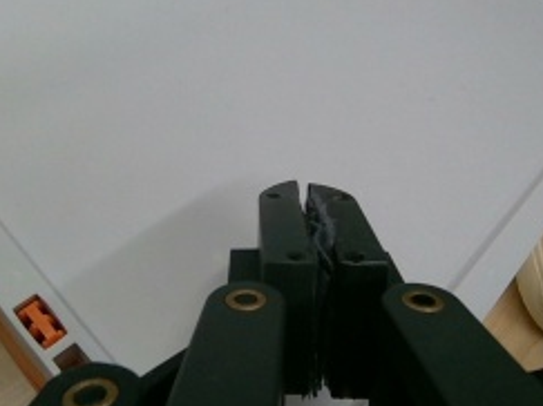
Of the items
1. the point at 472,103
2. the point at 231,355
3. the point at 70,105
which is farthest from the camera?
the point at 472,103

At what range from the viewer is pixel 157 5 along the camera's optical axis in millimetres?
144

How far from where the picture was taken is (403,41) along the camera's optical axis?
16.8 cm

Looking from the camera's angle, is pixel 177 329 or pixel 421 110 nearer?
pixel 177 329

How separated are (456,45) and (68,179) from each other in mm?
139

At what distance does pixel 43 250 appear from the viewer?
95 millimetres

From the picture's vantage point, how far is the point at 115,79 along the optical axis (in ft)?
0.408

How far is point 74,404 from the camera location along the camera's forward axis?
0.172 ft

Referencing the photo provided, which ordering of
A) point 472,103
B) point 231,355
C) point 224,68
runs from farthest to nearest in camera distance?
point 472,103 > point 224,68 > point 231,355

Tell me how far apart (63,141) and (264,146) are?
49 millimetres

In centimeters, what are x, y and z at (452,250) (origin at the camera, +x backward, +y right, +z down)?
(-12.4, 4.6, 1.2)

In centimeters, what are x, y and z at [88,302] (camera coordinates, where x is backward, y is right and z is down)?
(-9.2, -3.6, 1.9)

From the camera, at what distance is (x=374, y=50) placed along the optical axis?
0.160 m

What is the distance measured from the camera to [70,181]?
105 mm

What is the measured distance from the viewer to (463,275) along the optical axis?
120mm

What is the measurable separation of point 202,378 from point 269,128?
86 mm

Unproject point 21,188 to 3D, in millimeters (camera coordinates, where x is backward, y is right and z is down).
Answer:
(-101, -53, -3)

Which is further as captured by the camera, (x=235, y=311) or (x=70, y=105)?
(x=70, y=105)

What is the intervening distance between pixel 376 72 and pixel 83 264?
106 mm

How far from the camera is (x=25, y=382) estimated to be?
0.753 feet

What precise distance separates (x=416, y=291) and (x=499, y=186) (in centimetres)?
8.3

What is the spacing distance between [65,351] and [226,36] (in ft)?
0.327
